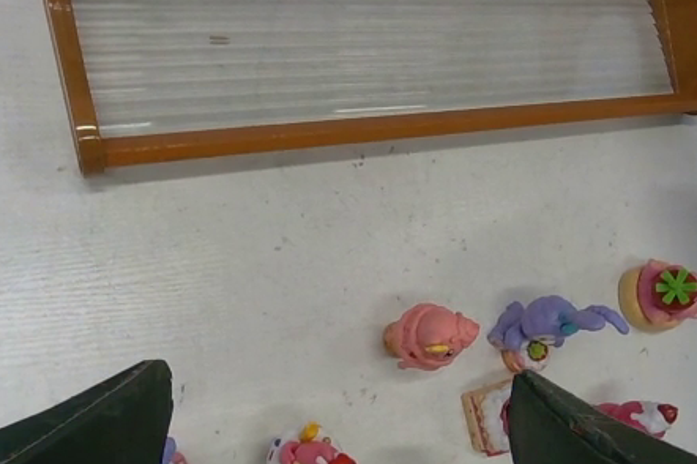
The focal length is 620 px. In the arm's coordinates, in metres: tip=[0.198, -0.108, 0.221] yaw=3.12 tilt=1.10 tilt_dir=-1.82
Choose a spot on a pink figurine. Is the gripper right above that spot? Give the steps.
Pink figurine: at (429, 336)
Spot straight below the gripper: (200, 397)
Gap right in the image ≈ 0.109 m
Gap up in the image ≈ 0.032 m
Image right, in the arm's axes = (cos(yaw), sin(yaw)) = (cos(3.12), sin(3.12)) = (-1.000, 0.022)
Image up, in the arm's axes = (-sin(yaw), cos(yaw)) = (-0.022, -1.000)
Move = gap right × image right + gap up × image up = 0.109 × (-1.000, 0.022) + 0.032 × (-0.022, -1.000) = (-0.110, -0.030) m
New position = tip + move = (0.198, -0.108) + (-0.110, -0.030) = (0.088, -0.138) m
Length of the move = √((-0.110)² + (-0.030)²) = 0.114 m
Lined up (within 0.02 m)? 0.114 ≥ 0.02, so no
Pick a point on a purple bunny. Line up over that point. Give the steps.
Purple bunny: at (552, 318)
Spot straight below the gripper: (200, 397)
Gap right in the image ≈ 0.202 m
Gap up in the image ≈ 0.050 m
Image right, in the arm's axes = (cos(yaw), sin(yaw)) = (cos(3.12), sin(3.12)) = (-1.000, 0.022)
Image up, in the arm's axes = (-sin(yaw), cos(yaw)) = (-0.022, -1.000)
Move = gap right × image right + gap up × image up = 0.202 × (-1.000, 0.022) + 0.050 × (-0.022, -1.000) = (-0.203, -0.046) m
New position = tip + move = (0.198, -0.108) + (-0.203, -0.046) = (-0.005, -0.154) m
Length of the move = √((-0.203)² + (-0.046)²) = 0.208 m
Lined up already (within 0.02 m)? 0.208 ≥ 0.02, so no
